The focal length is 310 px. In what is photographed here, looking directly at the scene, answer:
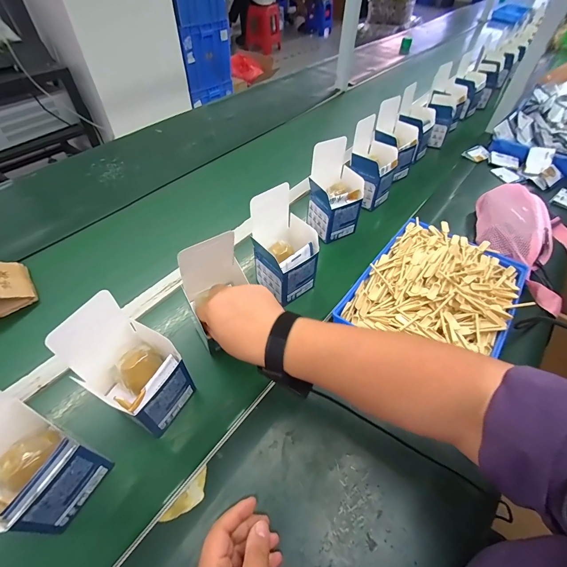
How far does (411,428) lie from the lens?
0.31 meters

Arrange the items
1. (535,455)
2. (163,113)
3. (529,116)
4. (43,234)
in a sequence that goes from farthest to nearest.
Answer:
(163,113) → (529,116) → (43,234) → (535,455)

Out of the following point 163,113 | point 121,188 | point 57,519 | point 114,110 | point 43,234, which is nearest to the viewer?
point 57,519

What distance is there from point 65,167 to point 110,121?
1.28m

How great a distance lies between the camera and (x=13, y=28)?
1492 millimetres

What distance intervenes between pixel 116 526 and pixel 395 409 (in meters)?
0.42

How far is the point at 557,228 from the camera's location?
2.212 feet

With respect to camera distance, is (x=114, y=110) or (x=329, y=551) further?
(x=114, y=110)

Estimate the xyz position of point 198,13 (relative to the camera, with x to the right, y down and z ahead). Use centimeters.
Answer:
(-52.3, -166.8, 192.4)

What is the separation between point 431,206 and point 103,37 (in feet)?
6.26

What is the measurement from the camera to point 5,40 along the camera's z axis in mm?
1485

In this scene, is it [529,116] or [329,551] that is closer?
[329,551]

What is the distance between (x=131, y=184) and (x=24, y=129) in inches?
53.77

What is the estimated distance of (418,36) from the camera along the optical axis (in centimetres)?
202.4

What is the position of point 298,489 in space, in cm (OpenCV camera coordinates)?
(1.9, 25.4, 38.3)

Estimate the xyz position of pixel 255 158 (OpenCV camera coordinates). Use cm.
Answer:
(-11.8, -52.5, 130.7)

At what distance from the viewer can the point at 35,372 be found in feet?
1.53

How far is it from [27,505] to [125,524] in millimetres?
191

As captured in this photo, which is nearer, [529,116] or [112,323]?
[112,323]

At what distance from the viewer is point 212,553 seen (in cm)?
29.1

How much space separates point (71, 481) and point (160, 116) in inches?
89.75

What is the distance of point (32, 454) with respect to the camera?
0.32m

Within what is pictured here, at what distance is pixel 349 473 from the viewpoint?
1.288 feet
